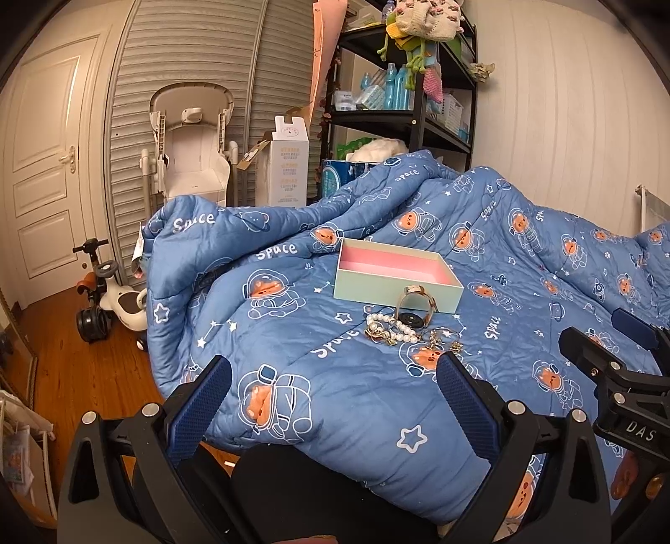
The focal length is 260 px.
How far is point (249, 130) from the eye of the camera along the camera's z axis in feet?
4.496

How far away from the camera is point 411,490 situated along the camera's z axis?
15.2 cm

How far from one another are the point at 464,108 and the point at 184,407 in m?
1.798

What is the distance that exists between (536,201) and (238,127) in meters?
1.831

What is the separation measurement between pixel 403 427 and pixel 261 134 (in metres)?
1.757

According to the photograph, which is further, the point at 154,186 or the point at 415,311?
the point at 154,186

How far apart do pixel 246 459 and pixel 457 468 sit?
0.207m

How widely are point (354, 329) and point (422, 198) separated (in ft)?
1.487

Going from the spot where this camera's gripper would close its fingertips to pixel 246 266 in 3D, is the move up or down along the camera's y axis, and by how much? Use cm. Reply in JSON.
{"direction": "up", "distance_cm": 5.7}

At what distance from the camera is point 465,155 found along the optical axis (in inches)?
51.53

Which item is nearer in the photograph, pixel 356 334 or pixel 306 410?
pixel 306 410

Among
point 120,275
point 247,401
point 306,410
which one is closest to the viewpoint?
point 306,410

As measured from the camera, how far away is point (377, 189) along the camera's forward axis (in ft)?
2.100

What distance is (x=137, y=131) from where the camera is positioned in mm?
856

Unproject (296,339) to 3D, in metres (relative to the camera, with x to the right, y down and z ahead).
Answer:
(-0.043, 0.065, 0.283)

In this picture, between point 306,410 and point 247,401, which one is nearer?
point 306,410

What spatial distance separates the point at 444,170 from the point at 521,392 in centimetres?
89.9

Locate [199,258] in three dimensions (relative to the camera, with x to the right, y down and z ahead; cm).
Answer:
(-19.5, -3.3, 33.2)

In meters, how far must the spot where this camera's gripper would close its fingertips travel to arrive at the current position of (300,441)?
0.147

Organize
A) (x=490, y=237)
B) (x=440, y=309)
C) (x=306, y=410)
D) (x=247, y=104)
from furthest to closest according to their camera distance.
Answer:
(x=247, y=104)
(x=490, y=237)
(x=440, y=309)
(x=306, y=410)

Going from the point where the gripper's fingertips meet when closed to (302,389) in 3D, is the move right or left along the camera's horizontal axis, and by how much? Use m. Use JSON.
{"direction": "left", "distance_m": 0.030}

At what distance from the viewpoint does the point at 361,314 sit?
1.155 feet

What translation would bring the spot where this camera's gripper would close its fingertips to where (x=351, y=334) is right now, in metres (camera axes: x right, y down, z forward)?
(0.021, 0.030, 0.179)

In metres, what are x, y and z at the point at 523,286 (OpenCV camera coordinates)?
(0.454, 0.011, 0.496)

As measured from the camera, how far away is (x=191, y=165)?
114.1 cm

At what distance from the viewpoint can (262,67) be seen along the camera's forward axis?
1185 millimetres

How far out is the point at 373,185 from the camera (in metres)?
0.645
